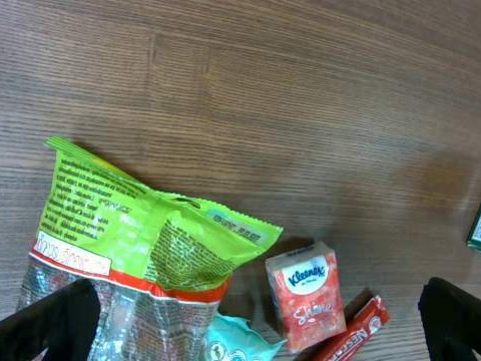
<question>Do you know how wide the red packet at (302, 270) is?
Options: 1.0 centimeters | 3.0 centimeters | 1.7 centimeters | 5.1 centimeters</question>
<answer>5.1 centimeters</answer>
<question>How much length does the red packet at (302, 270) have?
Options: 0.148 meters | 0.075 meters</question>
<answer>0.075 meters</answer>
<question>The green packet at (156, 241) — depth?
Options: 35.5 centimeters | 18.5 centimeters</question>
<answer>18.5 centimeters</answer>
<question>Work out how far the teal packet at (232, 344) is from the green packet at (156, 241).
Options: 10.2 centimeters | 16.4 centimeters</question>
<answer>10.2 centimeters</answer>
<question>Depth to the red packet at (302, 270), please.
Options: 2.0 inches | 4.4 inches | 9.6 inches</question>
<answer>9.6 inches</answer>
